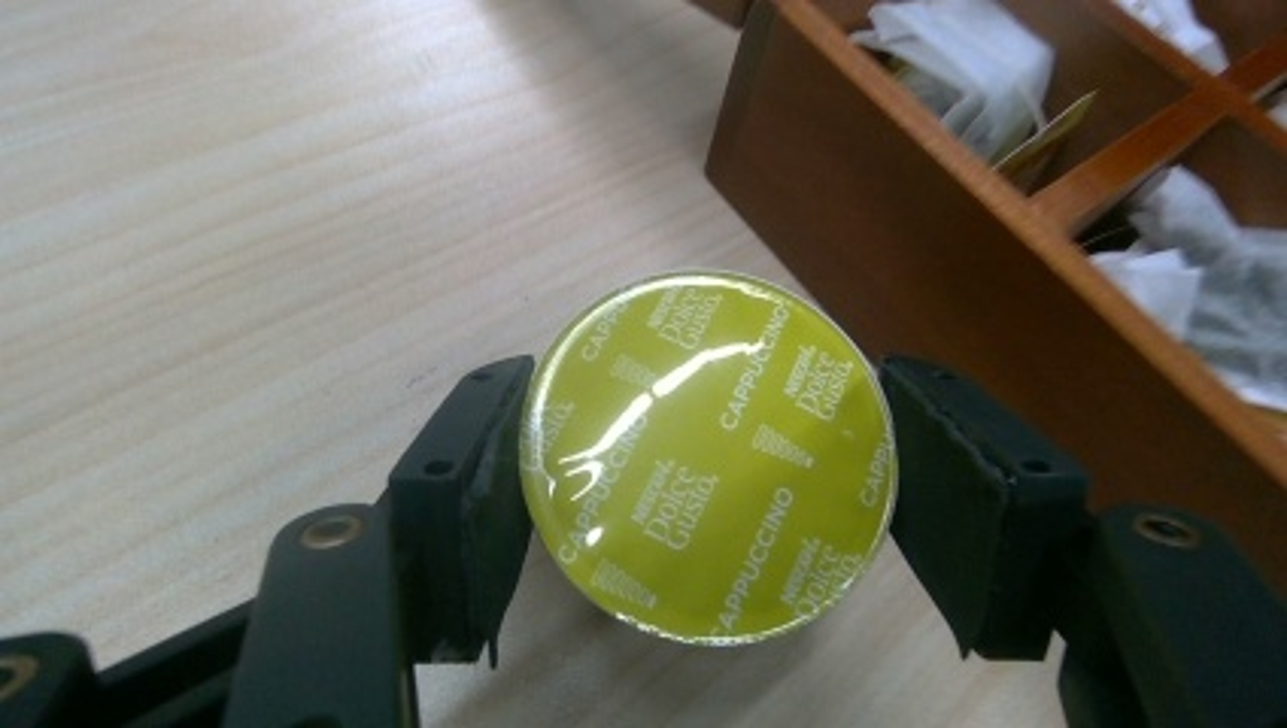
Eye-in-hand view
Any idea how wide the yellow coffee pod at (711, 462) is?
Around 47 millimeters, I'd say.
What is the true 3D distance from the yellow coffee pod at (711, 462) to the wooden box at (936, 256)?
The distance is about 66 millimeters.
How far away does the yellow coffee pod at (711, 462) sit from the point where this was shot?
Roughly 83 millimeters.
